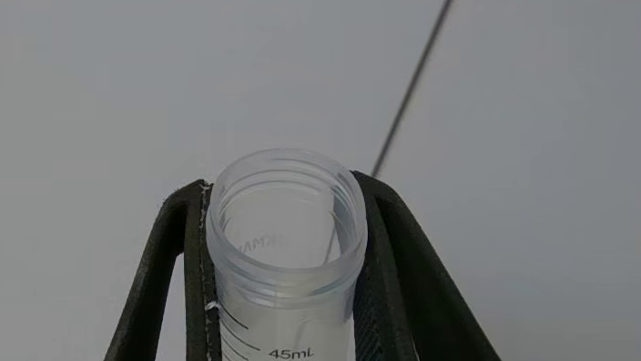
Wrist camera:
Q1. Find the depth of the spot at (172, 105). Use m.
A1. approx. 0.293 m

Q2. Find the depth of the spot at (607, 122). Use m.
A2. approx. 0.310 m

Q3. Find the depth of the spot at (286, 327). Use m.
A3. approx. 0.145 m

